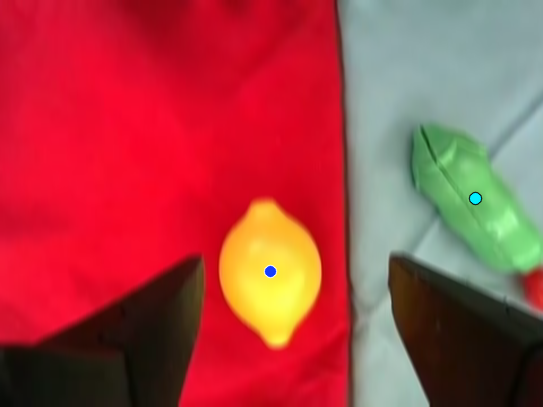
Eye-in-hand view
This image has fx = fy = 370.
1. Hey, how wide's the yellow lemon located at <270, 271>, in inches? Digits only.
1.7
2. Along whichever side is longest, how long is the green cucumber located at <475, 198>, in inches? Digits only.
3.4
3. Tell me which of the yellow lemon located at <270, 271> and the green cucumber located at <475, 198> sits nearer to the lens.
yellow lemon
